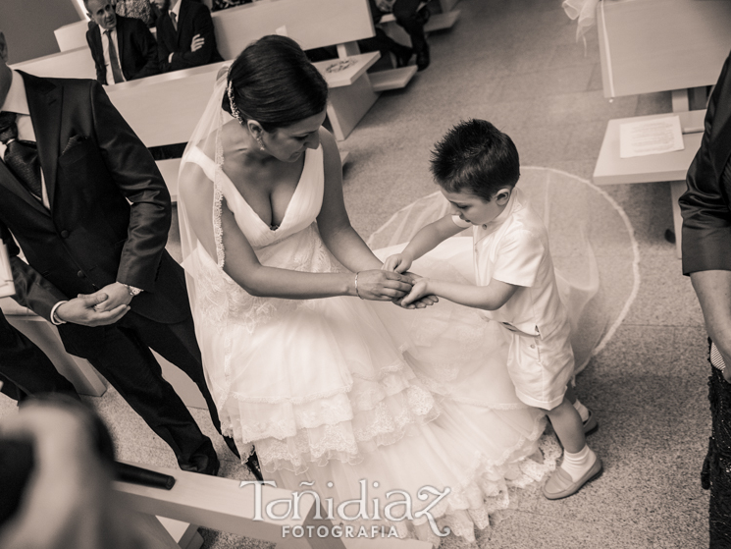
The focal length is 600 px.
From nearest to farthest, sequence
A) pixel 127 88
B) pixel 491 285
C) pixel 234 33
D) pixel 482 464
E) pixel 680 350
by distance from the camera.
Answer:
1. pixel 491 285
2. pixel 482 464
3. pixel 680 350
4. pixel 127 88
5. pixel 234 33

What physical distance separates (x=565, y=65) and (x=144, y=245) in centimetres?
384

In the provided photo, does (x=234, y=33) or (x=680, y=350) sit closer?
(x=680, y=350)

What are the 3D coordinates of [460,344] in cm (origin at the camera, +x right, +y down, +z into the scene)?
(29, 21, 182)

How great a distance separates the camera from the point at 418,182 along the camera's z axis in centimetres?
361

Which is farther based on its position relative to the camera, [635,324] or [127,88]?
[127,88]

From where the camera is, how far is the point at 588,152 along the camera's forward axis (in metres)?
3.35

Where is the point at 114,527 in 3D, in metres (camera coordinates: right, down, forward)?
(-0.16, 0.16, 0.38)

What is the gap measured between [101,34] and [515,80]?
3.65 meters

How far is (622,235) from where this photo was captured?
2.72 metres

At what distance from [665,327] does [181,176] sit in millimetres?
1758

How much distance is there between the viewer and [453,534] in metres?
1.74

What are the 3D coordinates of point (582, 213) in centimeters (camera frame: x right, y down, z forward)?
(104, -29, 291)

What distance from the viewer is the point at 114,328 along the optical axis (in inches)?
71.6

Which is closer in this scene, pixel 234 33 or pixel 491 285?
pixel 491 285

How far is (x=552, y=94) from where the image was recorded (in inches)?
162

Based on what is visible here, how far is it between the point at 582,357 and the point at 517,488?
57 cm

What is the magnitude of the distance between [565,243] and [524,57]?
107 inches

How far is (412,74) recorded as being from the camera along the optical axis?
515 centimetres

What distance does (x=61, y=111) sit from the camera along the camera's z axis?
1.53 meters

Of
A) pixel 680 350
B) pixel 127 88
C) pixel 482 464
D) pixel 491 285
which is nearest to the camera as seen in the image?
pixel 491 285

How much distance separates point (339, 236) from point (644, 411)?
3.63 ft

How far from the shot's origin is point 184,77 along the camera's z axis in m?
4.04
